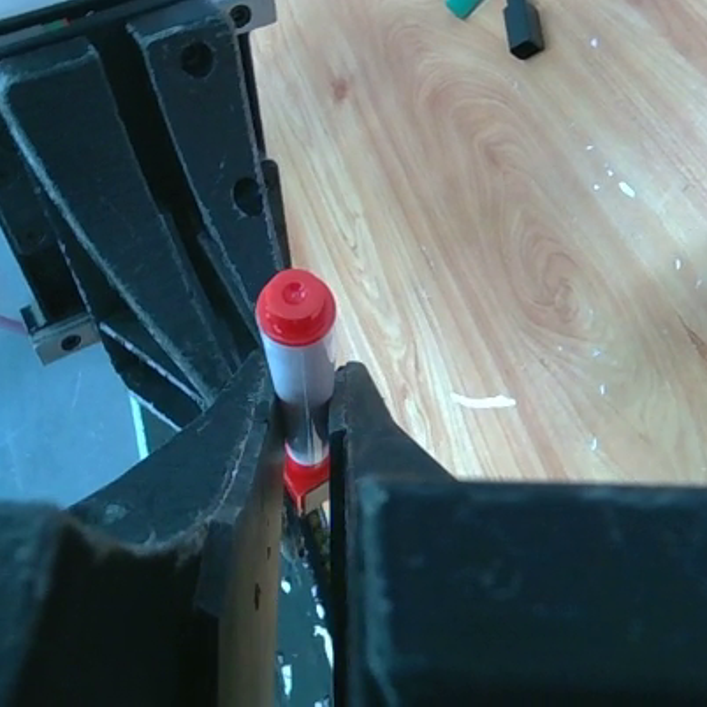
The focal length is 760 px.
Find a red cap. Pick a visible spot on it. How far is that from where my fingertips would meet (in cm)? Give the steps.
Where the fingertips would meet: at (310, 372), depth ≈ 14.9 cm
Red cap: at (294, 306), depth ≈ 10.3 cm
Forward = object depth - fingertip depth = 10.3 - 14.9 = -4.6 cm
Right of the fingertips ≈ 0.0 cm
Down from the fingertips ≈ -1.4 cm
Distance = √(forward² + right² + down²) = √((-4.6)² + 0.0² + (-1.4)²) = 4.8 cm
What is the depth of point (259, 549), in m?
0.099
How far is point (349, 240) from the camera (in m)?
0.410
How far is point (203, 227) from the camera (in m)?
0.175
